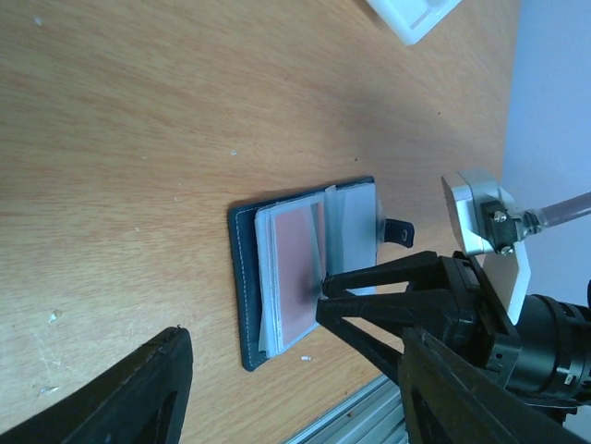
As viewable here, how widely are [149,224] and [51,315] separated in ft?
0.174

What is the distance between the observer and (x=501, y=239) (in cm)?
17.9

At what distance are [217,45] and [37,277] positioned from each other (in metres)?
0.136

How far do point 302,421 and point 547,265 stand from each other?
0.613 metres

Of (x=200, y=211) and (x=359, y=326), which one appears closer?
(x=200, y=211)

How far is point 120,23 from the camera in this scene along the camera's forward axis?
15.0cm

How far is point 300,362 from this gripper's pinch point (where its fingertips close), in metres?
0.188

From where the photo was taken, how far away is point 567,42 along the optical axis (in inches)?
25.55

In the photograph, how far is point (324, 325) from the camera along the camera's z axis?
228 millimetres

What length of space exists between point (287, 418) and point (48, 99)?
0.811 ft

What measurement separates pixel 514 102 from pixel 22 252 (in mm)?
811

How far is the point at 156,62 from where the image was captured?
16.3 centimetres

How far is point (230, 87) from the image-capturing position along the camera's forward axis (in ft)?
0.641

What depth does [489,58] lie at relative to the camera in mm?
552

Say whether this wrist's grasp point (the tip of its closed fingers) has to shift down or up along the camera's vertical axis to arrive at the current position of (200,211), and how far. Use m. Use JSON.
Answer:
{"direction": "up", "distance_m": 0.038}

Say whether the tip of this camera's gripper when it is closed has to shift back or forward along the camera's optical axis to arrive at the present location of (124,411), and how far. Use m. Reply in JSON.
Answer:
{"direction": "back", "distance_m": 0.032}

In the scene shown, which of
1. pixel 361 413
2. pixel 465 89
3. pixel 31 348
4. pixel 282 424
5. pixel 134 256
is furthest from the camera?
pixel 465 89

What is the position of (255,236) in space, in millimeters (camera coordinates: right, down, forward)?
(-22, 10, 211)

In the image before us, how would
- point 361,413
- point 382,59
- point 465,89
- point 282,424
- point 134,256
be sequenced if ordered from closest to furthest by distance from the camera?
point 134,256 < point 282,424 < point 382,59 < point 361,413 < point 465,89

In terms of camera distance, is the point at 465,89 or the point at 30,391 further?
the point at 465,89

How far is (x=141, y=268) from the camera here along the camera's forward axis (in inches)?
6.62

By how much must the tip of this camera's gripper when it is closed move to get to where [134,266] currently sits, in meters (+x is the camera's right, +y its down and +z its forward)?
(-0.073, -0.012, 0.070)

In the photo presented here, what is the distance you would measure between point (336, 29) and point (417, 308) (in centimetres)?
19.9

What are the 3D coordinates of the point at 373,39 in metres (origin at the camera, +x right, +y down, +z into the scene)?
(0.067, -0.148, 0.297)

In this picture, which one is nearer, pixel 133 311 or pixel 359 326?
pixel 133 311

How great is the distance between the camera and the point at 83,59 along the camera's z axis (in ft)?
0.462

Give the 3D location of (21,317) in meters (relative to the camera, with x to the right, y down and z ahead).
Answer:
(-0.102, 0.037, 0.134)
